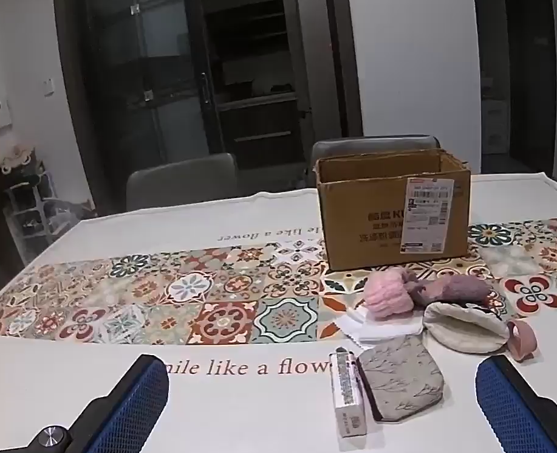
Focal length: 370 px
The scene depth at the small rectangular carton at (348, 401) is 29.9 centimetres.
Of the flat grey fabric pouch at (403, 383) and the open corrugated cardboard box at (387, 216), the more distant from the viewpoint is the open corrugated cardboard box.
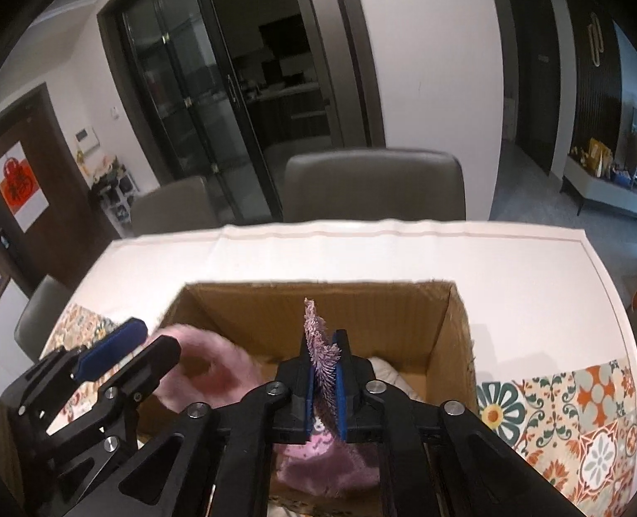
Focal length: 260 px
The scene depth at the purple fuzzy cloth at (321, 350) is 9.7 centimetres.
Of the table at (526, 284) and the open cardboard box at (319, 288), the more distant from the viewpoint is the table.
